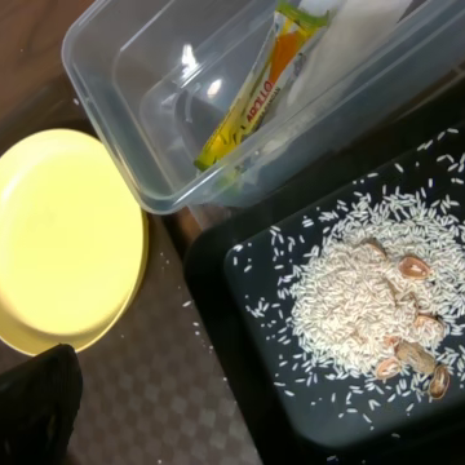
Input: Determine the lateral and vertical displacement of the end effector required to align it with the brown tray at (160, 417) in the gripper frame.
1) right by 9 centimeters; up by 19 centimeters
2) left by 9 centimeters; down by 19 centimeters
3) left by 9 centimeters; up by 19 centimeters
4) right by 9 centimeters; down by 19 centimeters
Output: 2
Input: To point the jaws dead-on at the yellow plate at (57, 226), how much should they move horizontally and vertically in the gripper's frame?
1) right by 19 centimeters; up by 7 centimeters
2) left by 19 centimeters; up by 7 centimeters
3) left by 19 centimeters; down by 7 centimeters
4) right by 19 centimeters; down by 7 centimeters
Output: 3
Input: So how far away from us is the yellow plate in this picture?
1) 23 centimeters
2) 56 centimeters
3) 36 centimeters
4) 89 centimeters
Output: 3
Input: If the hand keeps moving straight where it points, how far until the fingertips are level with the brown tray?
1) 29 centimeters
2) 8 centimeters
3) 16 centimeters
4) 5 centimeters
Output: 3
